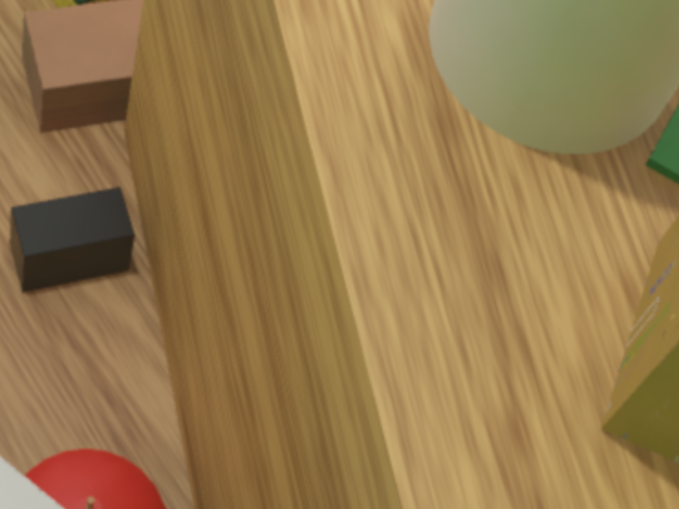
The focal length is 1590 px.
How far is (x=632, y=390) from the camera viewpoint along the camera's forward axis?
38.8 cm

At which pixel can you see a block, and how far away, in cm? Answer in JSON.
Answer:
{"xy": [70, 238], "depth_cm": 68.1}

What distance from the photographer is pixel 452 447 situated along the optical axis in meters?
0.397

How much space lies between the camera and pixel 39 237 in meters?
0.679

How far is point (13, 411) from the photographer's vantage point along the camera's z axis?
0.677m

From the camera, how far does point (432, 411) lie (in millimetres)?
400
